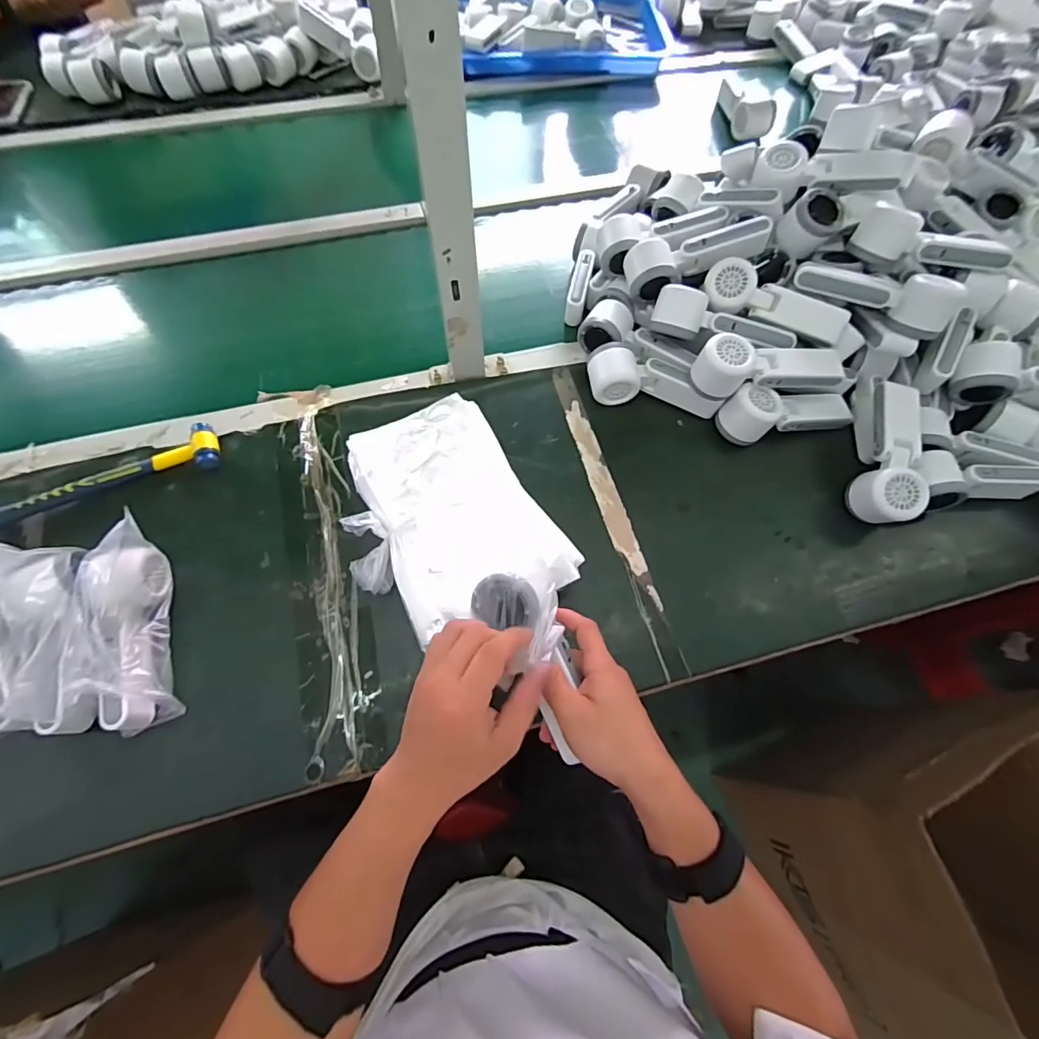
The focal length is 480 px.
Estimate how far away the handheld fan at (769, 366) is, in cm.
54.9
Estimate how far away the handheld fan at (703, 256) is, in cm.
58.7
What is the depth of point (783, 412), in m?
0.55
